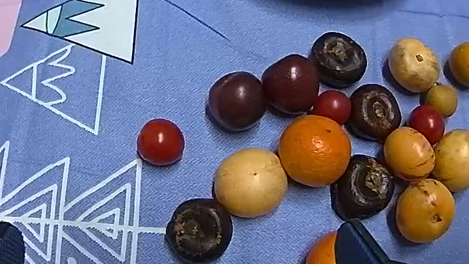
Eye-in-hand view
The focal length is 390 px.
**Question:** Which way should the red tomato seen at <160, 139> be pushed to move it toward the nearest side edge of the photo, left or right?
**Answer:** left

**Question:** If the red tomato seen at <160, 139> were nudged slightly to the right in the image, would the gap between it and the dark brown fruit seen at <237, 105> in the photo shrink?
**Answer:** yes

